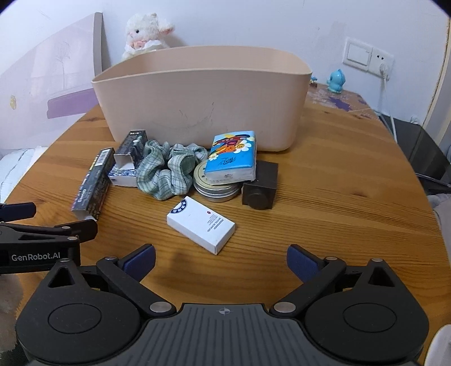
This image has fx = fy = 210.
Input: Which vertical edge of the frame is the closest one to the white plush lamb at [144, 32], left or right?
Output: Left
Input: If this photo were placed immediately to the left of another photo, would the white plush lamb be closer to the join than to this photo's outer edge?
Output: No
